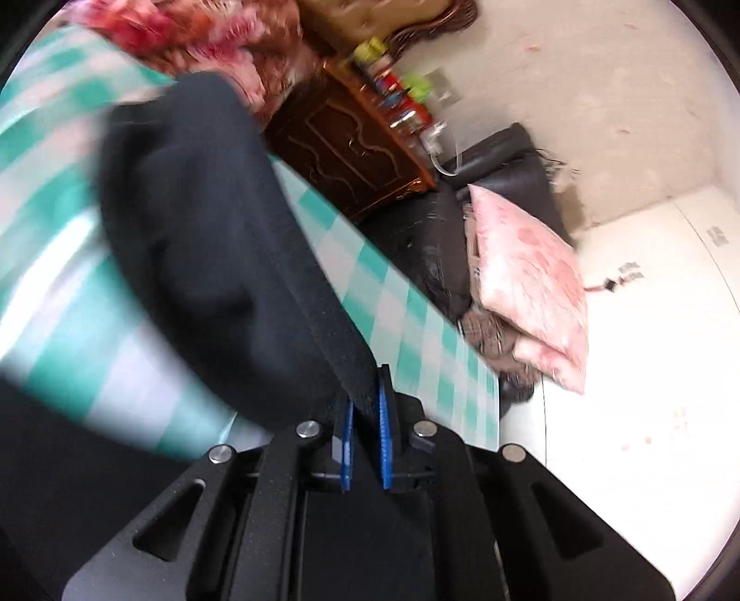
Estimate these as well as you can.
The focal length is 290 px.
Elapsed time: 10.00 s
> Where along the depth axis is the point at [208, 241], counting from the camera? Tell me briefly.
Around 183 mm.
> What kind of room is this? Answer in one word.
Bedroom
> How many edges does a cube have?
A cube has 12 edges.
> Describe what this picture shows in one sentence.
A gripper holds a piece of black fabric above a green and white checkered bed, with a wooden nightstand and a dark armchair behind it.
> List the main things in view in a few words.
Gripper, black cloth, checkered bedding, nightstand, armchair, pink cushion
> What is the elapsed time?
10.00 s
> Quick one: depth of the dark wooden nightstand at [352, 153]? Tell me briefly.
Somewhere near 868 mm.
